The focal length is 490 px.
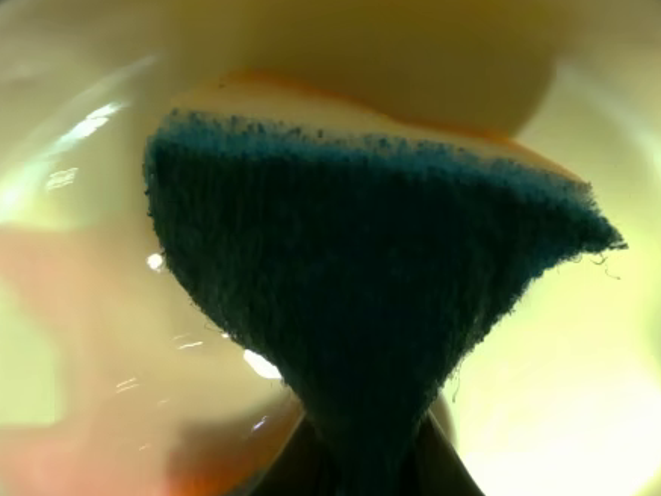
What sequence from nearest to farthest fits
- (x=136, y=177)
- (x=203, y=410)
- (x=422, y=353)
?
1. (x=422, y=353)
2. (x=136, y=177)
3. (x=203, y=410)

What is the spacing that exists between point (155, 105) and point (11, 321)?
0.06 m

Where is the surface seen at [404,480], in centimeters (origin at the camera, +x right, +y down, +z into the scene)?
(1.1, 3.3, 6.9)

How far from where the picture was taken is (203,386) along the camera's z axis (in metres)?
0.11

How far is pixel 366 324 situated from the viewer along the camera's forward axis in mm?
72

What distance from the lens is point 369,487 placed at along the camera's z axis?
77 mm

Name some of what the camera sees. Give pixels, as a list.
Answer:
- sponge [363,256]

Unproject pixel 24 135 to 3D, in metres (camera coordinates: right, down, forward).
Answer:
(-0.053, -0.020, 0.089)

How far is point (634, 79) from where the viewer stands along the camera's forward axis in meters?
0.08

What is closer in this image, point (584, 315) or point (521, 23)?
point (521, 23)

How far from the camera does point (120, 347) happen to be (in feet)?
0.36

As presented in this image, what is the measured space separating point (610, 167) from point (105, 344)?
11.0cm

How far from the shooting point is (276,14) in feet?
0.26

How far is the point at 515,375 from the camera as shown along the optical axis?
4.38 inches

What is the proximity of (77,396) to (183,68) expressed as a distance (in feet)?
0.25

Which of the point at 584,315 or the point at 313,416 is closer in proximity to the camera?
the point at 313,416

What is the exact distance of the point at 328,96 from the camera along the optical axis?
0.288 ft
